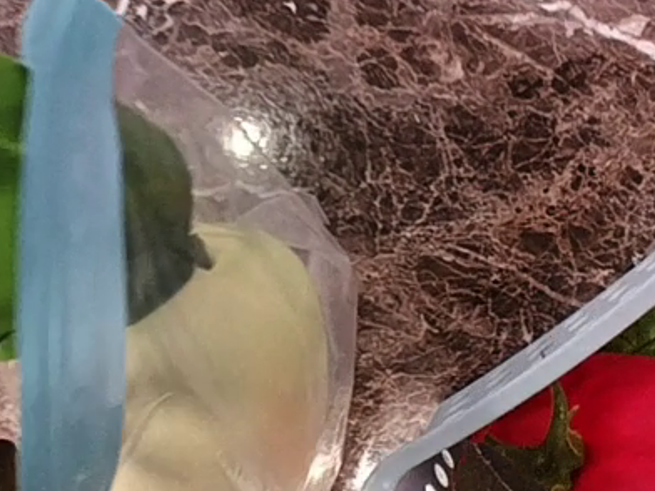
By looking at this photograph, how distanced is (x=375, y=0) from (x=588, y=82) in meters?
0.090

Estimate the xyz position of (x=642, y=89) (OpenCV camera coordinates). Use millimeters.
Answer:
(120, -54, 188)

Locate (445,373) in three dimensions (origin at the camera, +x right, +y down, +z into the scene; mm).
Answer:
(44, 47, 207)

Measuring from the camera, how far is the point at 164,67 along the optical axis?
0.240m

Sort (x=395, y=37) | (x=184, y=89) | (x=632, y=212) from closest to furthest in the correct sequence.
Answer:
(x=632, y=212), (x=395, y=37), (x=184, y=89)

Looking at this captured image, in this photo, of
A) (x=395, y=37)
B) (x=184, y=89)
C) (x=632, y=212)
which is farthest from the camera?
(x=184, y=89)

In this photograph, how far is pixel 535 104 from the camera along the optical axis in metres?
0.199

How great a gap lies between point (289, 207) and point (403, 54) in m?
0.075

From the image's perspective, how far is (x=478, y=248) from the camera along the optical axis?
20.5 centimetres

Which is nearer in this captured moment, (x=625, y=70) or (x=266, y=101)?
(x=625, y=70)

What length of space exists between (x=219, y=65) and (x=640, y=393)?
0.199 m

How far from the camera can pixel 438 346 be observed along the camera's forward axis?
0.208 meters

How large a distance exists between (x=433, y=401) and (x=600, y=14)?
6.26 inches

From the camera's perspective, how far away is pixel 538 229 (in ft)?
0.653

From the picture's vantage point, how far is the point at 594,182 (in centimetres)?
19.4

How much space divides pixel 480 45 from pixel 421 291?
95 mm

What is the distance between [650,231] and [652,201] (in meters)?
0.011

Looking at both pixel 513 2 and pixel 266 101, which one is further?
pixel 266 101

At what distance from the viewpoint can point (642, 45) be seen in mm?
188

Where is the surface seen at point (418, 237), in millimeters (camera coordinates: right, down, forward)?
(34, -3, 211)

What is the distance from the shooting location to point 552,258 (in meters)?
0.198

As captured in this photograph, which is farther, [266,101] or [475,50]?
[266,101]

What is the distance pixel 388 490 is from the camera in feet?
0.421
